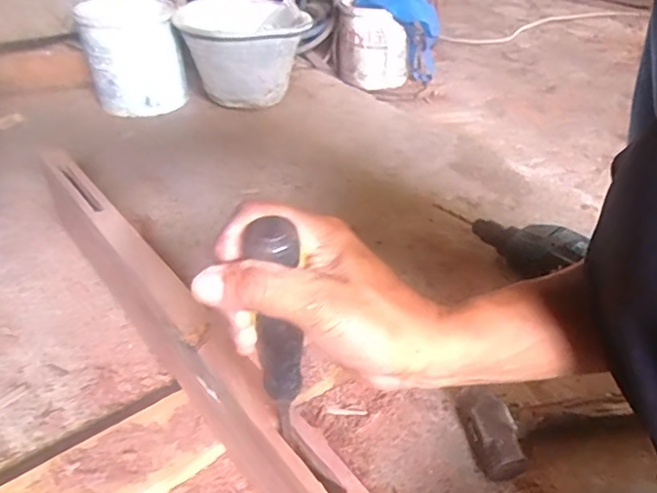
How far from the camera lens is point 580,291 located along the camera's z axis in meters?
0.309

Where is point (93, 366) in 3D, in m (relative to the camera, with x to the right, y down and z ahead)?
(-0.252, 0.130, 0.628)

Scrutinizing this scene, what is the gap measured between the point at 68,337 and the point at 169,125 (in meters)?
0.581

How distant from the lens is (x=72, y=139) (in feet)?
3.470

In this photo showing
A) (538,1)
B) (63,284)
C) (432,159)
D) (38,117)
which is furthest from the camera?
(538,1)

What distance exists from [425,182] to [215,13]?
55.9cm

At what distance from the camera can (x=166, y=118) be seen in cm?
115.0

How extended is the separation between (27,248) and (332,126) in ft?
1.894

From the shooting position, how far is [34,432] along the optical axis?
563 mm

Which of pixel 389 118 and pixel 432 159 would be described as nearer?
pixel 432 159

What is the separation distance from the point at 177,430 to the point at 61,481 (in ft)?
0.318

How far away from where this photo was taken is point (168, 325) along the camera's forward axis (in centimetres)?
50.4

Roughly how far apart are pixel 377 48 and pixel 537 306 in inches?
44.05

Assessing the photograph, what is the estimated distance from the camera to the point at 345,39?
4.406ft

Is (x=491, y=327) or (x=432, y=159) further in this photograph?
(x=432, y=159)

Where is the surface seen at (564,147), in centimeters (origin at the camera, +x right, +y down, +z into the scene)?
(50.7, -21.2, 113.2)

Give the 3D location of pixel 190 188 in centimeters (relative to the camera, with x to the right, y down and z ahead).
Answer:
(-22.2, -9.4, 92.2)

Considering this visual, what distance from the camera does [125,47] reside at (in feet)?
3.520

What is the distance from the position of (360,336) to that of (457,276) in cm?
50.0

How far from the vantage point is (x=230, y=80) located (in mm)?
1130

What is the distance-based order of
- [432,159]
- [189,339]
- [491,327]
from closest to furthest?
[491,327]
[189,339]
[432,159]

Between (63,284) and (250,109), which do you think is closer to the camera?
(63,284)

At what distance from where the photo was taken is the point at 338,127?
1110mm
